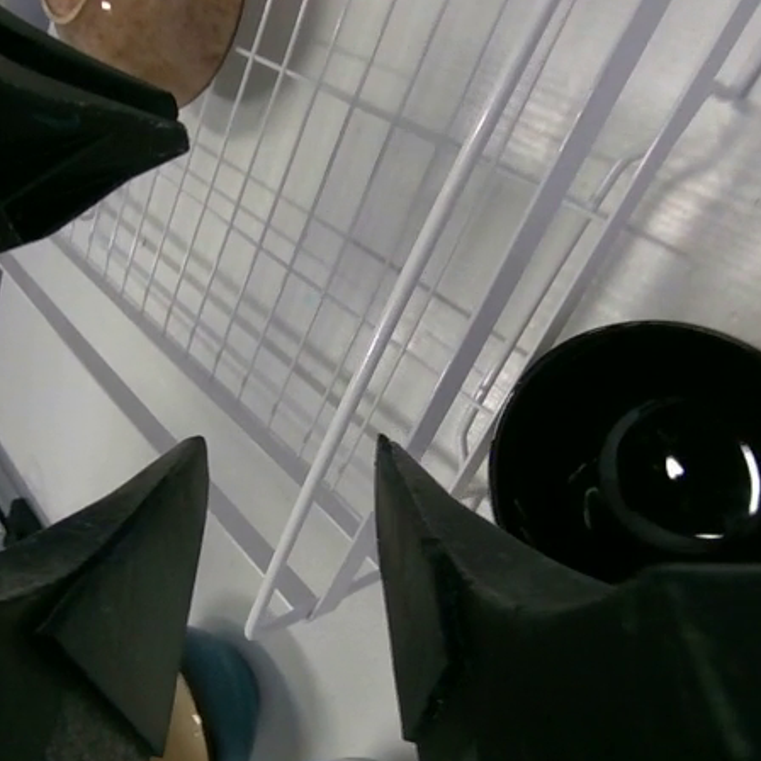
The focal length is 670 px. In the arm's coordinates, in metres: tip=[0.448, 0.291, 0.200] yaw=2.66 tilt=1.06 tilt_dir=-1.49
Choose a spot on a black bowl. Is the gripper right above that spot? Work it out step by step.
Black bowl: at (659, 442)
Where the gripper would land: (550, 410)
Gap right in the picture: about 0.028 m
Gap up in the picture: about -0.013 m
Picture right, in the arm's axes = (cos(yaw), sin(yaw)) = (cos(2.66), sin(2.66)) = (-0.886, 0.463)
Picture up, in the arm's axes = (-sin(yaw), cos(yaw)) = (-0.463, -0.886)
Move = gap right * picture right + gap up * picture up = 0.028 * (-0.886, 0.463) + (-0.013) * (-0.463, -0.886) = (-0.019, 0.024) m
Target = tip + move = (0.448, 0.291) + (-0.019, 0.024) = (0.429, 0.315) m
Distance to move = sqrt((-0.019)^2 + 0.024^2) = 0.031 m
Lined up (within 0.02 m)? 0.031 >= 0.02, so no
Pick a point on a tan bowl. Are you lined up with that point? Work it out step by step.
Tan bowl: at (160, 26)
Where the gripper would land: (550, 410)
Gap right in the picture: about -0.182 m
Gap up in the picture: about 0.182 m
Picture right, in the arm's axes = (cos(yaw), sin(yaw)) = (cos(2.66), sin(2.66)) = (-0.886, 0.463)
Picture up, in the arm's axes = (-sin(yaw), cos(yaw)) = (-0.463, -0.886)
Move = gap right * picture right + gap up * picture up = -0.182 * (-0.886, 0.463) + 0.182 * (-0.463, -0.886) = (0.077, -0.246) m
Target = tip + move = (0.448, 0.291) + (0.077, -0.246) = (0.525, 0.045) m
Distance to move = sqrt(0.077^2 + (-0.246)^2) = 0.258 m
Lined up (within 0.02 m)? 0.258 >= 0.02, so no
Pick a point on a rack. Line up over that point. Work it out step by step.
Rack: at (428, 153)
Where the gripper would land: (550, 410)
Gap right in the picture: about -0.083 m
Gap up in the picture: about 0.118 m
Picture right, in the arm's axes = (cos(yaw), sin(yaw)) = (cos(2.66), sin(2.66)) = (-0.886, 0.463)
Picture up, in the arm's axes = (-sin(yaw), cos(yaw)) = (-0.463, -0.886)
Move = gap right * picture right + gap up * picture up = -0.083 * (-0.886, 0.463) + 0.118 * (-0.463, -0.886) = (0.019, -0.143) m
Target = tip + move = (0.448, 0.291) + (0.019, -0.143) = (0.467, 0.148) m
Distance to move = sqrt(0.019^2 + (-0.143)^2) = 0.144 m
Lined up before moving (within 0.02 m)? 0.144 >= 0.02, so no
